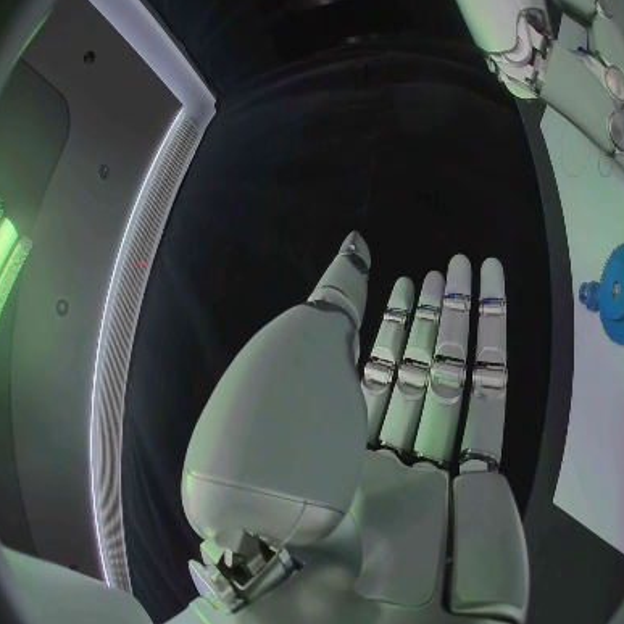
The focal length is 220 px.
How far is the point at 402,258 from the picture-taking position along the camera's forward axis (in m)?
0.449

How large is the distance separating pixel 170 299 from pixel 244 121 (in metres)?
0.805

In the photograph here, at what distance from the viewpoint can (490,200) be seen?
0.374 metres

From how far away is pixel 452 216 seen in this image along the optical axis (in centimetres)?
41.3

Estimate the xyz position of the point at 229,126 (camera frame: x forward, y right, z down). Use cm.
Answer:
(107.4, -48.9, -85.2)

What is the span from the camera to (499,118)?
0.392 m

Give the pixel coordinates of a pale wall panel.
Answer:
(57, 303)

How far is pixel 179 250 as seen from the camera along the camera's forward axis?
95.4 centimetres

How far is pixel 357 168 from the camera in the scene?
565 millimetres

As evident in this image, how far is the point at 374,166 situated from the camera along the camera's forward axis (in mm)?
539

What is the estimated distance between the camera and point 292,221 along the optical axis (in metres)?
0.626

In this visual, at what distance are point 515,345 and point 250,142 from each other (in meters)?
1.099

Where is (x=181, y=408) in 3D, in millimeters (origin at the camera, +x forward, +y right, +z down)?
(690, -471, 270)

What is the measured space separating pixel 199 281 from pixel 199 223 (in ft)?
0.890

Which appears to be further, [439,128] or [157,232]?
[157,232]

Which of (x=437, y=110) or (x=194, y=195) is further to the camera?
(x=194, y=195)

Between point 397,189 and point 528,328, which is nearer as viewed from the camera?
point 528,328

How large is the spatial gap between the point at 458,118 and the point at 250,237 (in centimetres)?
70.2
